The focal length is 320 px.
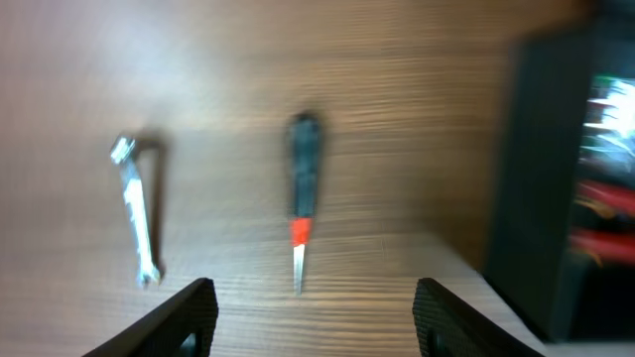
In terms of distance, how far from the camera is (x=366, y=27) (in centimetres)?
22.0

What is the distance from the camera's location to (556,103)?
176mm

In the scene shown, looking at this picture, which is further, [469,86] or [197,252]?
[197,252]

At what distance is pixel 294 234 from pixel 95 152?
16.4cm

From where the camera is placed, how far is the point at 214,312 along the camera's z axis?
0.315ft

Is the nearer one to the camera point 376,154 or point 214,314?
point 214,314

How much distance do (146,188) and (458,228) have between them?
0.247m

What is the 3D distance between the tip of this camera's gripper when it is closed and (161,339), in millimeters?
44

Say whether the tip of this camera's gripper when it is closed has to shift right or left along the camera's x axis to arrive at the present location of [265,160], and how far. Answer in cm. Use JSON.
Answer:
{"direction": "left", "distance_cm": 3.8}

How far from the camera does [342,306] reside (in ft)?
0.894

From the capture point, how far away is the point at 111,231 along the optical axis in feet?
0.851

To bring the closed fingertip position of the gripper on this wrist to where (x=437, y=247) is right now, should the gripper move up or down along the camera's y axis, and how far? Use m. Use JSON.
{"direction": "down", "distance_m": 0.021}

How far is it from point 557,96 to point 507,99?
5.5 centimetres

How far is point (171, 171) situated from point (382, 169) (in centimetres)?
16.1

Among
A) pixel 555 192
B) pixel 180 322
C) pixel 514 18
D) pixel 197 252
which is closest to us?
pixel 180 322

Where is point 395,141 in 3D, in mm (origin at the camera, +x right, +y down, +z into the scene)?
(57, -28, 238)

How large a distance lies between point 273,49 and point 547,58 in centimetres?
17.0

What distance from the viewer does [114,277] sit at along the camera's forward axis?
0.884 feet

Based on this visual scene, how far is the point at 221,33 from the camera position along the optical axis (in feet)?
0.729

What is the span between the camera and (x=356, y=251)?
26.0 cm

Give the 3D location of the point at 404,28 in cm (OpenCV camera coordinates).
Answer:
(5.9, -10.4, 21.9)

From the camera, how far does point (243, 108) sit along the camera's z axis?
234 millimetres

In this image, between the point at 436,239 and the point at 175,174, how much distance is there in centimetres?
21.1

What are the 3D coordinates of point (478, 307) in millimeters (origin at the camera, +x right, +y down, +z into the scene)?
(136, 109, 270)

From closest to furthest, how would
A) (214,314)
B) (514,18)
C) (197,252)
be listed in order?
(214,314) → (514,18) → (197,252)

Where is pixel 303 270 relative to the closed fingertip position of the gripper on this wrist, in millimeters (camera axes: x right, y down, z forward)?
(-11, 41, 169)

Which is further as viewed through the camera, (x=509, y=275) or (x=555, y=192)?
(x=509, y=275)
